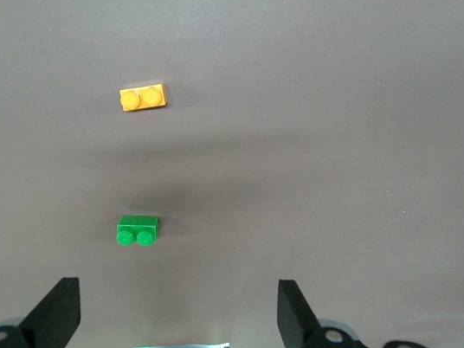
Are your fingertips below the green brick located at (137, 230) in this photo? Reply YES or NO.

YES.

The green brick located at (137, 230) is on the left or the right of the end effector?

Left.

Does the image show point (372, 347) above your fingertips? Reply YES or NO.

NO.

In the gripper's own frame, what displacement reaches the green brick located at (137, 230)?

Left by 9.4 cm; down by 8.4 cm; forward by 36.6 cm.

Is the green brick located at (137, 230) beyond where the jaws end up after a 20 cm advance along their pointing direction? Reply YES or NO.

YES.

